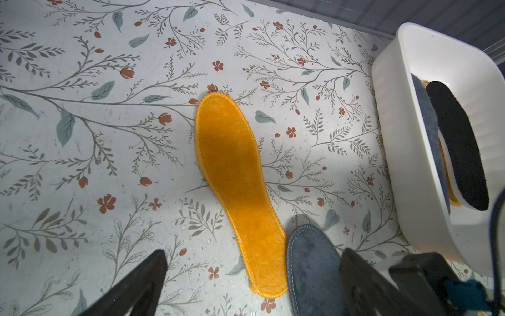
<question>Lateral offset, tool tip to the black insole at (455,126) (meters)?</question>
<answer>Right by 0.36 meters.</answer>
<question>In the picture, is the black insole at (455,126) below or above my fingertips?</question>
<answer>Above.</answer>
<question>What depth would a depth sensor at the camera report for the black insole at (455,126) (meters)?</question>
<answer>0.31 meters.</answer>
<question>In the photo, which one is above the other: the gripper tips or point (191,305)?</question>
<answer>The gripper tips.</answer>
